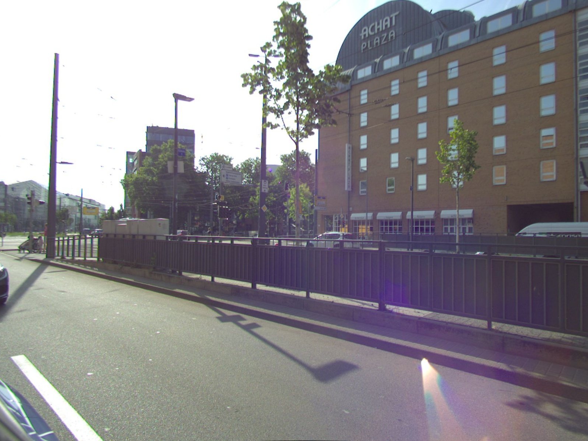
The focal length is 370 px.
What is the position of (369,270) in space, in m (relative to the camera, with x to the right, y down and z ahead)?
(1.10, 0.70, 5.27)

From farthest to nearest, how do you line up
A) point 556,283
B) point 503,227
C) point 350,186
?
point 350,186
point 503,227
point 556,283

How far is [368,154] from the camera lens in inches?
1739

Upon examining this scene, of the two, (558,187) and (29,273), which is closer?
(29,273)

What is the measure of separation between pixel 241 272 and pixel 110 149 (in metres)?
16.3

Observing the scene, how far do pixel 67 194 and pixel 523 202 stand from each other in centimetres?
5114

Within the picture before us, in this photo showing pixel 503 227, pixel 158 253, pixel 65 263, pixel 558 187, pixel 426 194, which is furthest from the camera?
pixel 426 194

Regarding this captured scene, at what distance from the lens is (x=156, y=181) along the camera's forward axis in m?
76.2

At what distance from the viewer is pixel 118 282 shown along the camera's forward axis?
10.0 metres

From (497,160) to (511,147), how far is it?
1563 mm

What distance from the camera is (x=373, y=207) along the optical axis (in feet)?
142

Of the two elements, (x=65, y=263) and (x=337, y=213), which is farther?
(x=337, y=213)

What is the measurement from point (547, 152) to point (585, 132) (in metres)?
2.87

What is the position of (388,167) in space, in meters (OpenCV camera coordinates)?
(10.99, -5.92, 42.08)

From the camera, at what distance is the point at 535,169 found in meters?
31.3

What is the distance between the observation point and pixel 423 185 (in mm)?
38899

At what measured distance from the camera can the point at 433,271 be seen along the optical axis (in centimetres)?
453

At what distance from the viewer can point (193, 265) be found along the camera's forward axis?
337 inches

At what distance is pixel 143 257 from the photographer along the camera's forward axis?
10.5 metres

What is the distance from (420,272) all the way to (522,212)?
3796 centimetres

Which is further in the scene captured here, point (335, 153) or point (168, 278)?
point (335, 153)

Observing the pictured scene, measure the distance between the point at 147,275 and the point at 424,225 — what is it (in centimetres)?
3554

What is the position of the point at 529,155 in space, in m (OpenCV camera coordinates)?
(20.81, -5.60, 31.64)
